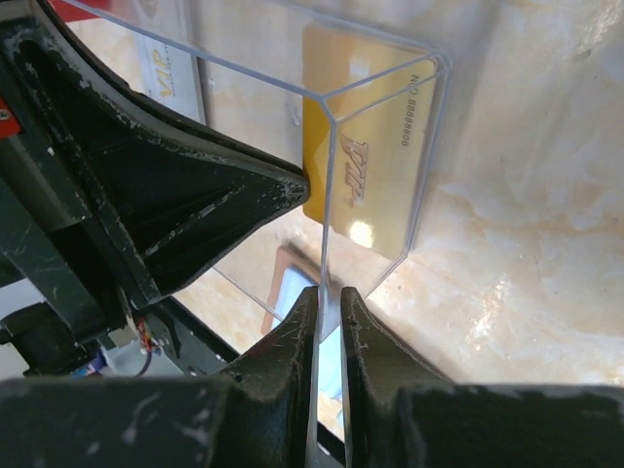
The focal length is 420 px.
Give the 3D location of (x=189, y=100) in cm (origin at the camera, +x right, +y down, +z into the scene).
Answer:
(-7.1, -7.8, 25.2)

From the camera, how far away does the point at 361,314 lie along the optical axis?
0.373ft

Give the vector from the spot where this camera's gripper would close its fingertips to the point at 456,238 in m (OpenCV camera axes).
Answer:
(0.051, -0.020, 0.017)

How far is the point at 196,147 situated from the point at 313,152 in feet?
0.180

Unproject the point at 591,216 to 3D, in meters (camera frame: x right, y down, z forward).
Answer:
(0.088, -0.005, 0.125)

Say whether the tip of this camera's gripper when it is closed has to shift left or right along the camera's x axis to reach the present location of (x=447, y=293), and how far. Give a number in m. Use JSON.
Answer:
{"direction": "right", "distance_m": 0.053}

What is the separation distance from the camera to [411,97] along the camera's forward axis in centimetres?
14.8

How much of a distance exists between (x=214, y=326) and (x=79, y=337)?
28.0 centimetres

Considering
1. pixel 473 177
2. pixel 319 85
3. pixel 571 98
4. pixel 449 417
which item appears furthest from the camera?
pixel 319 85

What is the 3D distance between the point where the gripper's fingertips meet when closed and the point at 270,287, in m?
0.150

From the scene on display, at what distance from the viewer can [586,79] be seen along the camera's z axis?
4.33 inches

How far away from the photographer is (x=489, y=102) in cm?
13.1

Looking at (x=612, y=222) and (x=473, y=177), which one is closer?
(x=612, y=222)

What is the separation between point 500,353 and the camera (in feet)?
0.584

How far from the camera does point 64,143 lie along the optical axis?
113 mm

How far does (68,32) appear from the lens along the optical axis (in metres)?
0.132

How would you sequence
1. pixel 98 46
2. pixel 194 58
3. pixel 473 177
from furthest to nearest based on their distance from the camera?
pixel 98 46 → pixel 194 58 → pixel 473 177

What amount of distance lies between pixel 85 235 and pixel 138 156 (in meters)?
0.031

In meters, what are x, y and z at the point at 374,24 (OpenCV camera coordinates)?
(0.022, -0.074, 0.147)

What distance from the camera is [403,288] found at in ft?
0.662

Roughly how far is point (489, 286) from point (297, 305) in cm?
8.7

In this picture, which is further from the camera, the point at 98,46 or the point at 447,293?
the point at 98,46

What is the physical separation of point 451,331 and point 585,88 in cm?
11.9

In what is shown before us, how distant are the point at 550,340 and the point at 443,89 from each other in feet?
0.342

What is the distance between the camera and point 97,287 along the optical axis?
0.141 meters

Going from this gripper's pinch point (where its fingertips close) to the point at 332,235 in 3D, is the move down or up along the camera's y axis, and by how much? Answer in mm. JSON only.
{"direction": "up", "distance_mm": 21}

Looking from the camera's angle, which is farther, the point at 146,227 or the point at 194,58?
the point at 194,58
